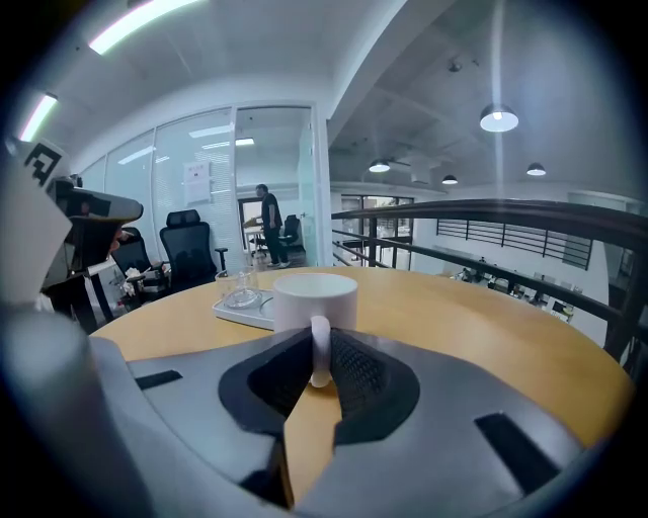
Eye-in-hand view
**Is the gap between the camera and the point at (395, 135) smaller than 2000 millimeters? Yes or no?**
no

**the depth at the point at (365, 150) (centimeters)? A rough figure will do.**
Looks like 376 centimeters.

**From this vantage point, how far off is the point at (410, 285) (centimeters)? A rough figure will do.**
Looks like 34 centimeters.

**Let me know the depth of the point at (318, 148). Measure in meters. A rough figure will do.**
Its depth is about 1.48 meters.

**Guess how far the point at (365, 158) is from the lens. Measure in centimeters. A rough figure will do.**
I'd say 390 centimeters.

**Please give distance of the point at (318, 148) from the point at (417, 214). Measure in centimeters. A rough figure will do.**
Best guess: 138 centimeters.

